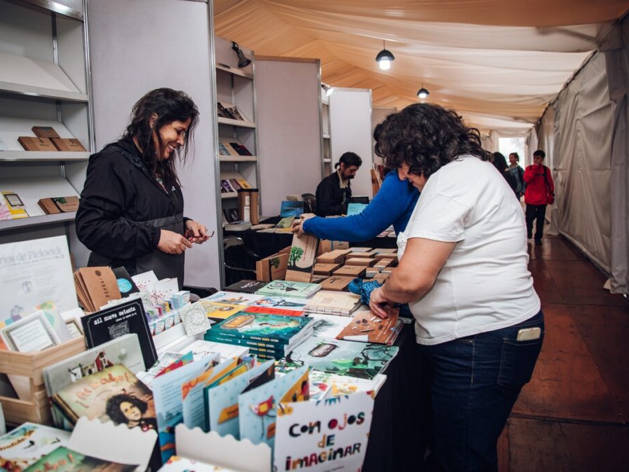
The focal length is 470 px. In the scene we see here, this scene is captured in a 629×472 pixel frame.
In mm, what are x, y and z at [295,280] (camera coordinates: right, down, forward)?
(-93, 220, 2336)

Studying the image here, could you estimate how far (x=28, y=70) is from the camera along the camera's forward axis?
285cm

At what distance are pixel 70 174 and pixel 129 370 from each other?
100 inches

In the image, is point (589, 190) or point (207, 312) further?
point (589, 190)

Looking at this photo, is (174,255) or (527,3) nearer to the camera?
(174,255)

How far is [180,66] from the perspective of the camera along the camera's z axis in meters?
3.31

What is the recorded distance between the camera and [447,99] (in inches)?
441

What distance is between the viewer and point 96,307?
4.69ft

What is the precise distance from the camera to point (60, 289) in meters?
1.26

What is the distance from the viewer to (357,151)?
7.67 meters

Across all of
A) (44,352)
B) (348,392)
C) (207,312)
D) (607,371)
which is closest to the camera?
(44,352)

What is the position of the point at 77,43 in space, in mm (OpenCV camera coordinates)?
(-1566, -1269, 3071)

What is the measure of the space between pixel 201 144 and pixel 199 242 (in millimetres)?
1332

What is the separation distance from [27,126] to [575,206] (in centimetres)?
779

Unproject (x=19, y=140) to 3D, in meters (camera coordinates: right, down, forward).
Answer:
(-1.78, -0.57, 2.79)

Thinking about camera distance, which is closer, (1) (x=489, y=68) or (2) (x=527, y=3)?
(2) (x=527, y=3)

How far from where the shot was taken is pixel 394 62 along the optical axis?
7.74 m

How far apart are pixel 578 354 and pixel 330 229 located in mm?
2559

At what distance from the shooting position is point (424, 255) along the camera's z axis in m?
1.34

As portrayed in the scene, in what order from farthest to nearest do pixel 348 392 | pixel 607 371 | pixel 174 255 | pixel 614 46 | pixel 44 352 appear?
1. pixel 614 46
2. pixel 607 371
3. pixel 174 255
4. pixel 348 392
5. pixel 44 352

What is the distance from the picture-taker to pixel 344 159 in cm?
533

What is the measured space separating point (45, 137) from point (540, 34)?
4080 mm

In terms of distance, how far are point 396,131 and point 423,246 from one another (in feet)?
1.46
